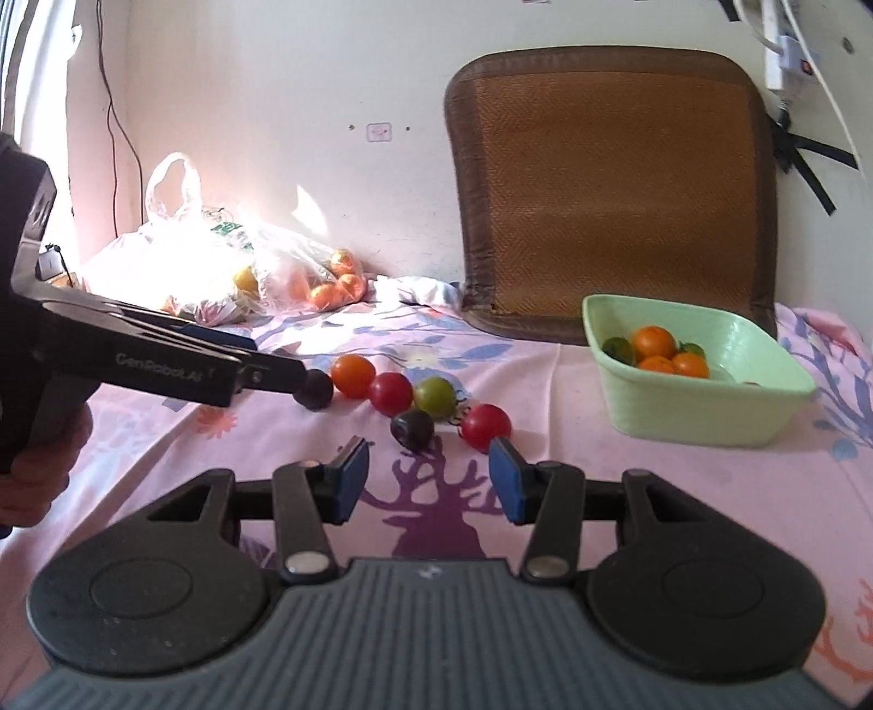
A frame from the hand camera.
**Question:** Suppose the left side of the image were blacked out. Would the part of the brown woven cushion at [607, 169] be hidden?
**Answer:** no

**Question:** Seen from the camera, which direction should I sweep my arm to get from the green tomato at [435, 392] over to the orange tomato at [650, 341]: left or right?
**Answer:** right

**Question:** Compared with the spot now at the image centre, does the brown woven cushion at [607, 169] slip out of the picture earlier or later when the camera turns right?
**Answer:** later

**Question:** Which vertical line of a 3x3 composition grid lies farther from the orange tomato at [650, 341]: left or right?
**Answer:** left

